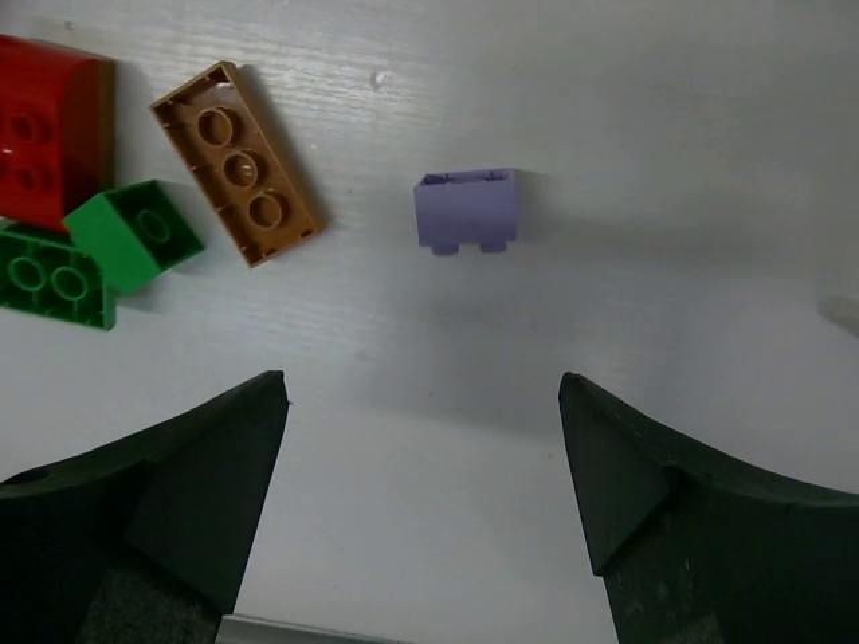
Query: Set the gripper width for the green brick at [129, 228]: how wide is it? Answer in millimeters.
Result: 36
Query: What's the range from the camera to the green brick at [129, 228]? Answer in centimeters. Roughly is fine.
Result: 17
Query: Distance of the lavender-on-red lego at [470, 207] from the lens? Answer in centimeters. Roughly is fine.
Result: 16
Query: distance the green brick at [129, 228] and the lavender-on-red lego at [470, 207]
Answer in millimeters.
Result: 113
